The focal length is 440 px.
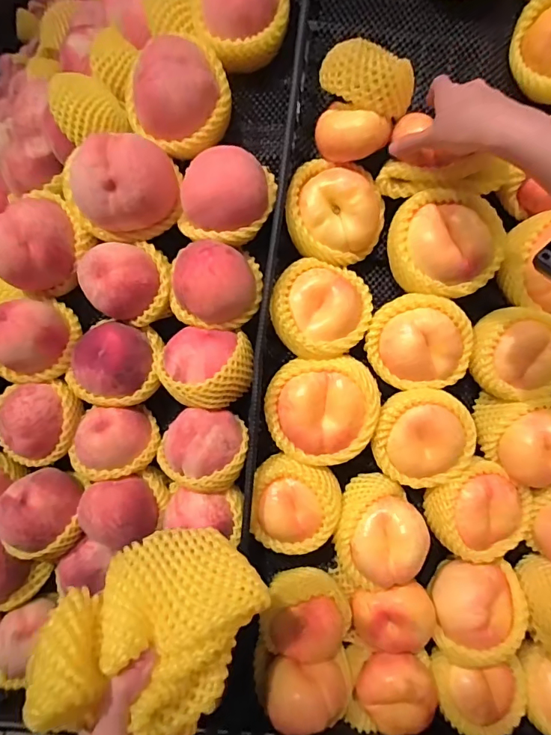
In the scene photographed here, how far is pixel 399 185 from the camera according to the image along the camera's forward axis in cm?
44.5

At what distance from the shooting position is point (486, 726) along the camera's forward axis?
17.94 inches

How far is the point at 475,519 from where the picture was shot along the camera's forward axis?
0.46 metres

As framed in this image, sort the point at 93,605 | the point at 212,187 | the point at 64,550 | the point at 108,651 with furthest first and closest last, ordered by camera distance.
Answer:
the point at 64,550 → the point at 212,187 → the point at 93,605 → the point at 108,651

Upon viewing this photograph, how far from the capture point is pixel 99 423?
457 mm

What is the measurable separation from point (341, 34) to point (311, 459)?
45.6 cm

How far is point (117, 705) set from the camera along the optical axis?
0.870 ft

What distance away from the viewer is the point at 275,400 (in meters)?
0.46

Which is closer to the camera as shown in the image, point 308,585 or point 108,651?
point 108,651

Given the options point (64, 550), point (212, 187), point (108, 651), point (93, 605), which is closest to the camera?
point (108, 651)

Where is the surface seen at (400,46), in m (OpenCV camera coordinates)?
(0.135, -0.347, 0.481)

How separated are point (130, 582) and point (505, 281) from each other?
443 mm

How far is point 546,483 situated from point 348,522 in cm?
20.6

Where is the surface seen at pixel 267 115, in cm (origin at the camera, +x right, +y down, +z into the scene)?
(-0.9, -28.2, 49.8)

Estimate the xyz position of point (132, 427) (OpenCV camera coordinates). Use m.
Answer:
(-0.150, 0.062, 0.466)

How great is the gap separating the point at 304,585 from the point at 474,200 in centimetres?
42.0

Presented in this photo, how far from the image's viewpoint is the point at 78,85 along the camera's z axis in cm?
46.3

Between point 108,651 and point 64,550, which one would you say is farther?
point 64,550

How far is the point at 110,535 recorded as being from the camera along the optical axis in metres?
0.44

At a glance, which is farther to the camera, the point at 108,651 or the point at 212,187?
the point at 212,187

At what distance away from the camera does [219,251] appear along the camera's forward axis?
16.95 inches

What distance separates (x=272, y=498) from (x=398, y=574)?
0.14 meters

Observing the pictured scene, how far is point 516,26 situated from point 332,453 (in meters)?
0.48
